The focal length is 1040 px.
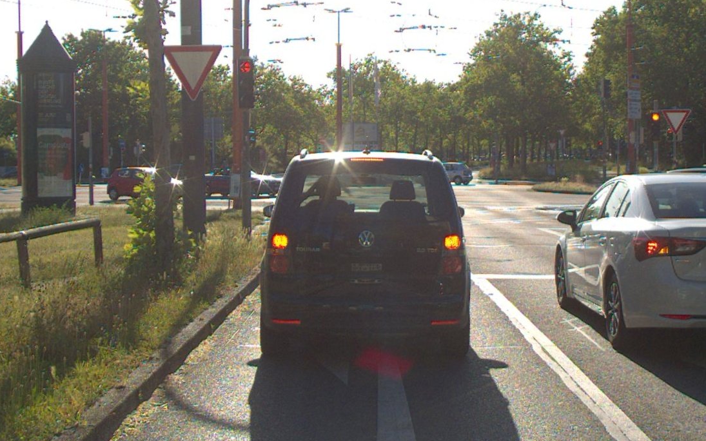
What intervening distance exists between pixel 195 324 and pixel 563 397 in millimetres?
3676

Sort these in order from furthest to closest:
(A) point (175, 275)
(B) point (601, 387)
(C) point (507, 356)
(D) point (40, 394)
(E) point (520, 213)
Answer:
(E) point (520, 213) > (A) point (175, 275) > (C) point (507, 356) > (B) point (601, 387) > (D) point (40, 394)

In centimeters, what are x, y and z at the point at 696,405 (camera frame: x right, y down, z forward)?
(227, 116, 692)

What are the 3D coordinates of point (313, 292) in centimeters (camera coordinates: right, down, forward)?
(-30, 53, 804)

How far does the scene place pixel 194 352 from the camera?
8.50m

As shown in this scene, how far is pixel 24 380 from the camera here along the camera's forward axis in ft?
21.6

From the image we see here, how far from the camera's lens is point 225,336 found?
9.55 meters

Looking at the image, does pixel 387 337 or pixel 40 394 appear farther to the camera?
pixel 387 337

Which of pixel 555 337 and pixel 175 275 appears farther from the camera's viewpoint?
pixel 175 275

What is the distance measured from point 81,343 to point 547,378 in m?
3.43

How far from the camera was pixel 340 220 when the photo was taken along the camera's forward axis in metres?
9.70

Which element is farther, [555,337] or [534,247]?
[534,247]

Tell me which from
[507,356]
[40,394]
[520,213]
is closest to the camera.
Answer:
[40,394]

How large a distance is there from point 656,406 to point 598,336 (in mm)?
2625

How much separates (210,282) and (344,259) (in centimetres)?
437

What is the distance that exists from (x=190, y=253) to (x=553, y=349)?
5434 mm

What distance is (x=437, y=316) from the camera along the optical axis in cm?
796

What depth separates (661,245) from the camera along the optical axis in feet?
27.2

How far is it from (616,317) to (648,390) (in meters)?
1.88

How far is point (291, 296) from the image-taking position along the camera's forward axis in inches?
313

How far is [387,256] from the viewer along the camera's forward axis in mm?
8092

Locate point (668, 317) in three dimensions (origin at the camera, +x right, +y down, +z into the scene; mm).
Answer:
(2487, 729, 8205)

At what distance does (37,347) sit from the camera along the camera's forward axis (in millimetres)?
7060
